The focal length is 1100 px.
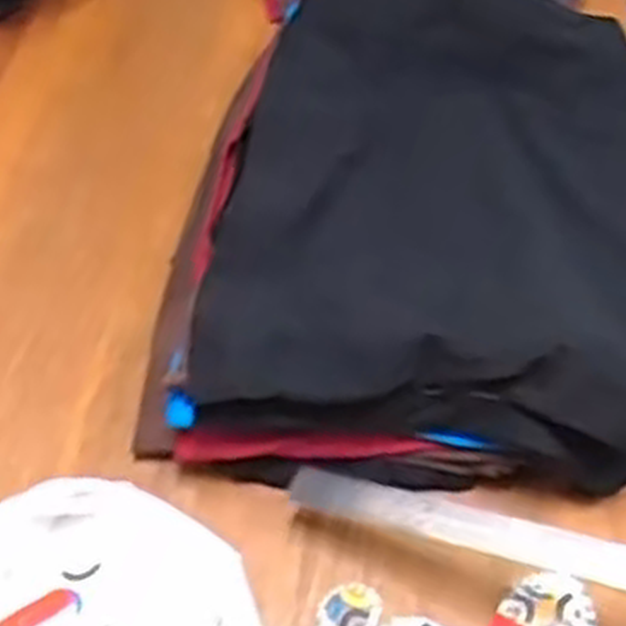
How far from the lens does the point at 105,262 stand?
94.3 cm

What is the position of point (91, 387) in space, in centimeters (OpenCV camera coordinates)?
(-16.6, 5.5, 85.7)

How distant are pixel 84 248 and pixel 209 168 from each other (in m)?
0.135

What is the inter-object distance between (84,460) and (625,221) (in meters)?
0.476

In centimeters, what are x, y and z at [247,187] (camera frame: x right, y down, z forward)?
(-5.2, -10.1, 89.0)

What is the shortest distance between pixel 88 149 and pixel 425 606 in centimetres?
52.3

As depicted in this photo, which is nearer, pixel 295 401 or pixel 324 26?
pixel 295 401

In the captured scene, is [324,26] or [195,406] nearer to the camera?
[195,406]

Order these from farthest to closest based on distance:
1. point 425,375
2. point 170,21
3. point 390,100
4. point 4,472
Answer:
point 170,21
point 390,100
point 4,472
point 425,375

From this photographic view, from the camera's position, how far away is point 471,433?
2.506 feet

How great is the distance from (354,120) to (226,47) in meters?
0.256

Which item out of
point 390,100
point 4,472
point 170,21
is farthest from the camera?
point 170,21

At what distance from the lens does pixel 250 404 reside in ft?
2.457

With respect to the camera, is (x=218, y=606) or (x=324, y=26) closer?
(x=218, y=606)

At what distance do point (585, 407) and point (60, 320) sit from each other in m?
0.432

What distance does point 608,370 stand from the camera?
29.41 inches

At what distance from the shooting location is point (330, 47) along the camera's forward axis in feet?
3.282

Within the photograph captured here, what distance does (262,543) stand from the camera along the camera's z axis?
0.782 metres

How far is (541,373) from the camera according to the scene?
73.4 centimetres

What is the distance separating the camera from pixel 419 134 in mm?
937

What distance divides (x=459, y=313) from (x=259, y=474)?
18.5 cm

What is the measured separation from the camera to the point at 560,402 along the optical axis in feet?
2.411

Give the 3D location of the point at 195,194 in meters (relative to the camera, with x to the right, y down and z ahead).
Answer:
(-0.103, -0.105, 0.983)
